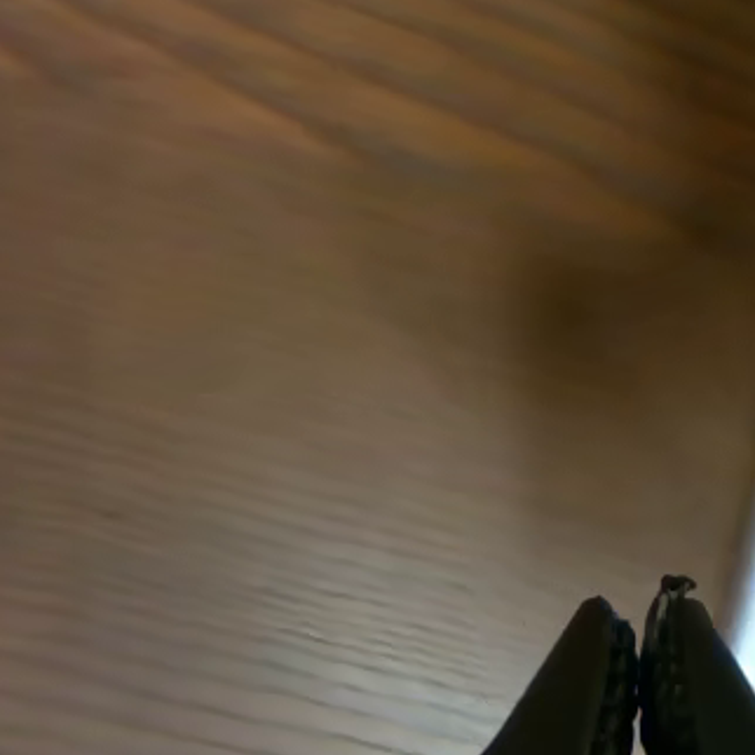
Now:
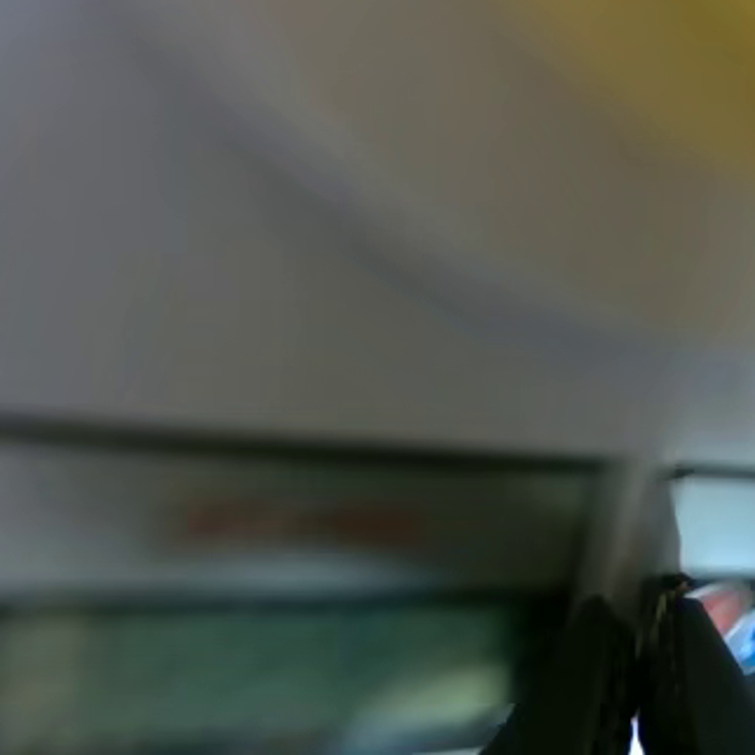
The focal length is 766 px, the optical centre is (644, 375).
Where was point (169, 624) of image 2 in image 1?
out of view
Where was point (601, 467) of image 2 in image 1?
out of view
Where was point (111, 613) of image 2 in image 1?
out of view
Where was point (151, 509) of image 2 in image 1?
out of view
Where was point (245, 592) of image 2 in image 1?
out of view
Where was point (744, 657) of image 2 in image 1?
out of view
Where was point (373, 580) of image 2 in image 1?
out of view
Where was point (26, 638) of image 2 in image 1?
out of view
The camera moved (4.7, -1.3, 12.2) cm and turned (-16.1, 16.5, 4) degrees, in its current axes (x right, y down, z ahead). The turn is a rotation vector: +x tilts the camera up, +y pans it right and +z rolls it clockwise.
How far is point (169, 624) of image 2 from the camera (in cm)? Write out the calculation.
Match in image 1: out of view, so can't triangulate
Depth ≈ 7.3 cm
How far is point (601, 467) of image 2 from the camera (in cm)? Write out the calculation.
Match in image 1: out of view, so can't triangulate
Depth ≈ 8.7 cm
